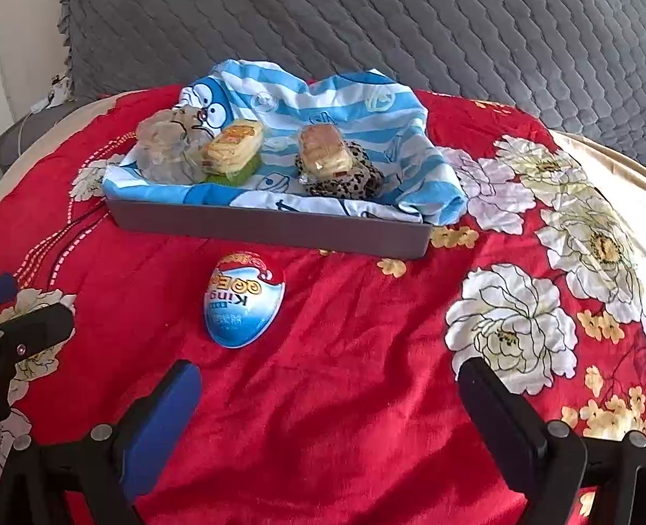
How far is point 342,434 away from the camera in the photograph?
158 mm

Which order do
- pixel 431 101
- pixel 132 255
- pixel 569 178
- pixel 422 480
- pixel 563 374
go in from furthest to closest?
pixel 431 101 > pixel 569 178 > pixel 132 255 > pixel 563 374 > pixel 422 480

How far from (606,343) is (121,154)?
56.4 centimetres

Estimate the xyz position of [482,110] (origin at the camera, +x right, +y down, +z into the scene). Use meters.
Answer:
(0.252, -0.244, 0.434)

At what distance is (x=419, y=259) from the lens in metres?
0.247

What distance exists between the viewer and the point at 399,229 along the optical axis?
231 mm

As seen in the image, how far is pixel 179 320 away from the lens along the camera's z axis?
0.702ft

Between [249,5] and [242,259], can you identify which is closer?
[242,259]

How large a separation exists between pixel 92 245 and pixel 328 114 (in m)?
0.304

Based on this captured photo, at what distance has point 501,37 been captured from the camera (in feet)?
1.516

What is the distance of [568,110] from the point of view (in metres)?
0.515

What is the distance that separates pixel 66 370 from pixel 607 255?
0.488 metres

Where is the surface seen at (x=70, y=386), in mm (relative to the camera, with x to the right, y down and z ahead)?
(-188, 90, 173)

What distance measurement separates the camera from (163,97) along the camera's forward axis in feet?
1.557

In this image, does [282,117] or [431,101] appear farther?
[431,101]

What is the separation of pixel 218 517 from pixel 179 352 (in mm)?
109

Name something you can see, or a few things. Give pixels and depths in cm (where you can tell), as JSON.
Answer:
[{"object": "blue-striped cartoon cloth", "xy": [314, 111], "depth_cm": 36.6}, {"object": "yellow wrapped snack", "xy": [233, 148], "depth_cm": 28.3}, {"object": "wrapped bun", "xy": [322, 151], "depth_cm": 26.6}, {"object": "crumpled clear bag", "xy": [166, 148]}, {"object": "grey tray", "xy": [272, 228], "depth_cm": 25.1}]

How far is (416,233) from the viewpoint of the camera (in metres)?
0.231
